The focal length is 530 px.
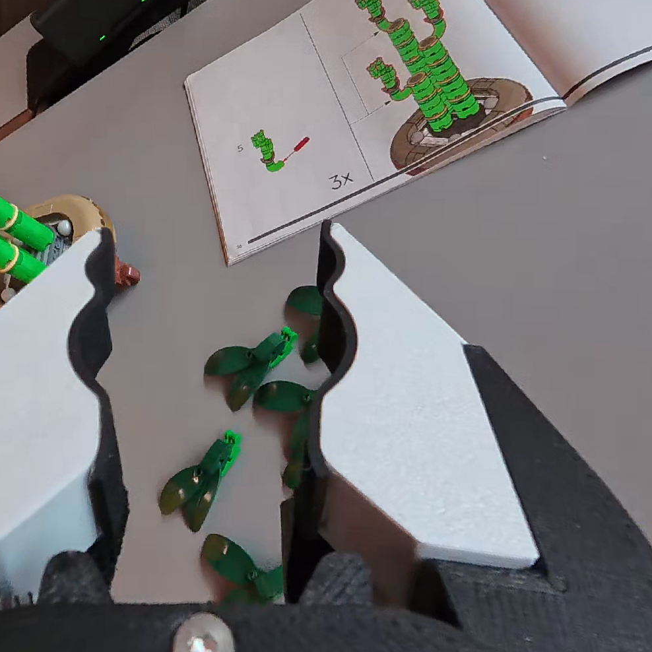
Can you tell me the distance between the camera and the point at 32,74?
470 millimetres

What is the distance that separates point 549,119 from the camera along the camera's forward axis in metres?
0.288

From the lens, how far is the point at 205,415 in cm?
29.4

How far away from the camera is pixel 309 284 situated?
0.299m

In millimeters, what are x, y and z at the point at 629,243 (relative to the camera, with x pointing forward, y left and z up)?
(259, -126, 38)

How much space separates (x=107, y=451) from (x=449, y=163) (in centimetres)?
26.6

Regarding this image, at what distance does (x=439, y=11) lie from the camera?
320mm

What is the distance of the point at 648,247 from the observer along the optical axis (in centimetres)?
25.6

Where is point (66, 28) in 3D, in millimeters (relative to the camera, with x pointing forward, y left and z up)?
(410, 228, 263)

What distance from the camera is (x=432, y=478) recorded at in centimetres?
7.6

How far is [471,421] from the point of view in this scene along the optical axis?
8.5 cm

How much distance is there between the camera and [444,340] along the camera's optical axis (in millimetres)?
100

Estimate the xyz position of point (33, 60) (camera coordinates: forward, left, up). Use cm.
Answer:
(48.0, 30.4, 27.7)

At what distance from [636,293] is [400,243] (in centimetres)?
10.1
